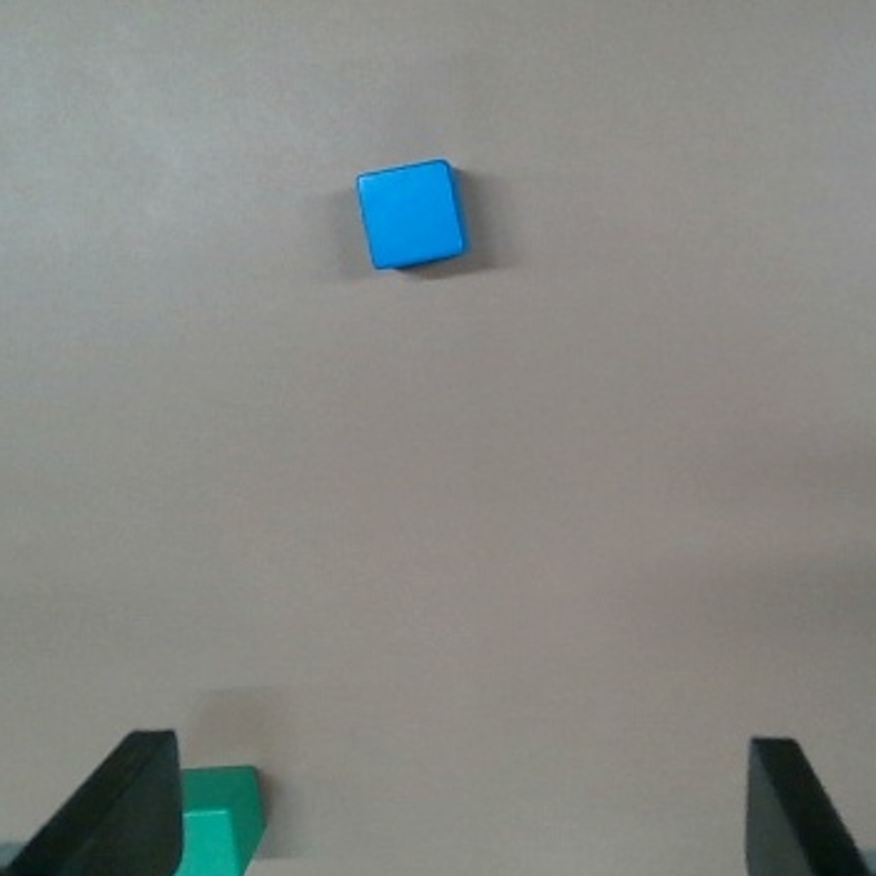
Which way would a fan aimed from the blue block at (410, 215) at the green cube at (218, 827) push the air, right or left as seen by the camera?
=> left
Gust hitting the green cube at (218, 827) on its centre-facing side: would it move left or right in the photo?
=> left
